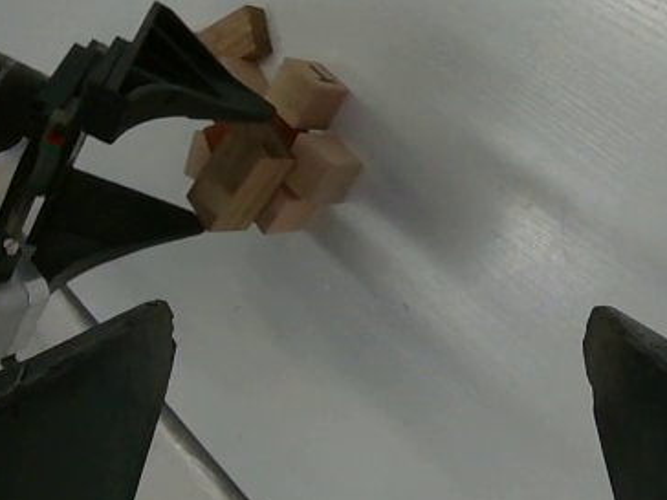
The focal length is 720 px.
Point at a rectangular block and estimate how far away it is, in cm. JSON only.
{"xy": [305, 94], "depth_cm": 40.3}
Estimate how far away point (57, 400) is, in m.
0.101
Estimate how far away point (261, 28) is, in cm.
44.7
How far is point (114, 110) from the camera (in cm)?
28.1
